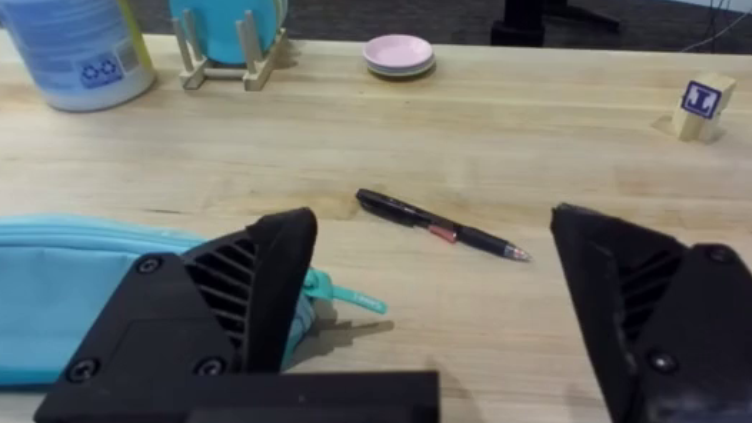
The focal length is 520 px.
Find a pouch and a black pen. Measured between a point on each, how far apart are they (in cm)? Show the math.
Pouch: at (67, 295), depth ~ 26.8 cm
Black pen: at (439, 225), depth ~ 39.3 cm
Offset across the image ~ 19.4 cm
Depth offset = 39.3 - 26.8 = 12.5 cm
Straight-line distance = sqrt(offset across the image**2 + depth offset**2) = sqrt(19.4**2 + 12.5**2) = 23.1 cm
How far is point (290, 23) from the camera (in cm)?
278.3
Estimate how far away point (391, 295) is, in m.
0.352
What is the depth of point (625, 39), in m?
2.527
